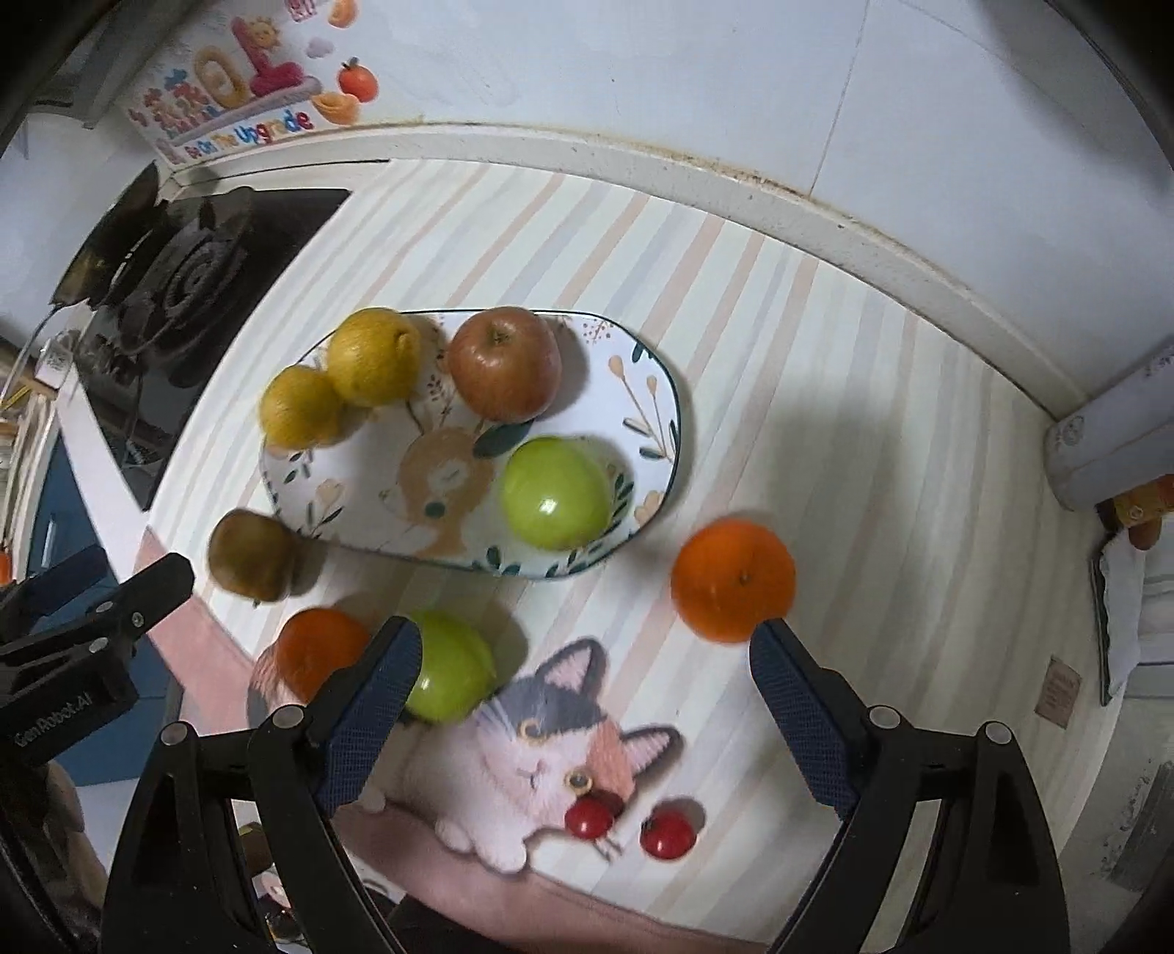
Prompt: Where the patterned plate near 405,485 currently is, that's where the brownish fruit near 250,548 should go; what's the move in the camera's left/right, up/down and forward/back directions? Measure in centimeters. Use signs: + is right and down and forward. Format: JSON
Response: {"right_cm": 9.0, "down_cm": -3.8, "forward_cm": 4.8}

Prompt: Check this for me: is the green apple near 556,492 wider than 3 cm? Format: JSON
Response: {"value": true}

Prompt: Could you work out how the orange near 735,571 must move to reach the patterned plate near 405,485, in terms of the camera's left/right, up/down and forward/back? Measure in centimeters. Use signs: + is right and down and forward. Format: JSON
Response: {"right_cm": -18.0, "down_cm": -4.2, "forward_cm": 6.7}

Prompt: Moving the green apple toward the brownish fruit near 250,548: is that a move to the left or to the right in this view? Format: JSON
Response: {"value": "left"}

